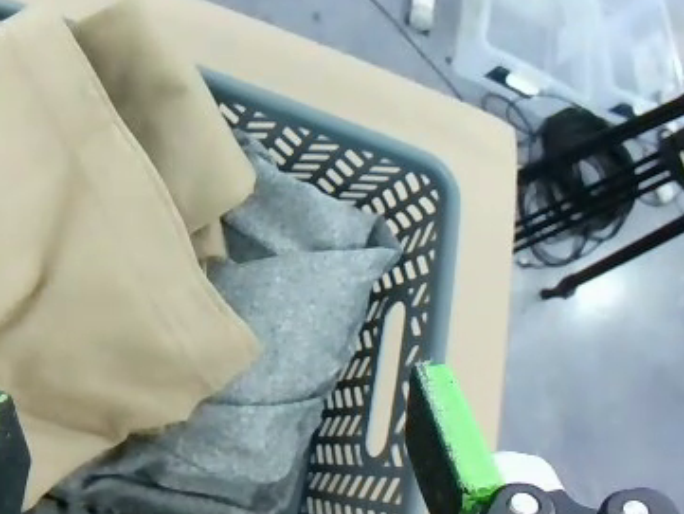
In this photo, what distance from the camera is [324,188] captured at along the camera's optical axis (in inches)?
13.83

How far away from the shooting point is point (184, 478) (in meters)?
0.299

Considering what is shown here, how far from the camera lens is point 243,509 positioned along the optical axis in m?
0.305

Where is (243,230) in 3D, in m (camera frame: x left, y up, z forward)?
(0.045, 0.012, 0.311)

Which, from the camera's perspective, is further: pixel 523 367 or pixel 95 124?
pixel 523 367

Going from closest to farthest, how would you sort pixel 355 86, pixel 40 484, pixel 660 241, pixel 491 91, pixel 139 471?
pixel 40 484 → pixel 139 471 → pixel 355 86 → pixel 660 241 → pixel 491 91

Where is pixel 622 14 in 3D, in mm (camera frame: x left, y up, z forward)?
(-743, 638, 1630)

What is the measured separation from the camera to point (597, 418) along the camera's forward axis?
5.070 feet

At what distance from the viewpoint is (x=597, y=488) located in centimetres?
148.7

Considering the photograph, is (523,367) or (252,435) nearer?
(252,435)

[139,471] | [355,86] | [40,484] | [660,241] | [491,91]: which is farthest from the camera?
[491,91]

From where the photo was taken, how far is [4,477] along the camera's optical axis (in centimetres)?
10.9

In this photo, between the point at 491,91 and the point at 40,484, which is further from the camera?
the point at 491,91

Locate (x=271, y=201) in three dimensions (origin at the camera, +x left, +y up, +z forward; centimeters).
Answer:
(3.2, 2.5, 31.5)

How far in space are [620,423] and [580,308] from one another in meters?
0.311

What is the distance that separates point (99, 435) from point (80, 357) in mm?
37

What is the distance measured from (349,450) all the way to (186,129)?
0.171m

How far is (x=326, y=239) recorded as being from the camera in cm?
32.2

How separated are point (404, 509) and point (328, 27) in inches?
46.76

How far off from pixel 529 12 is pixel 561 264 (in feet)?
1.998

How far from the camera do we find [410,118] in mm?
482

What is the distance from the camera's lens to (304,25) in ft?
4.277

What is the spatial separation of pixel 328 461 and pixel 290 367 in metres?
0.067
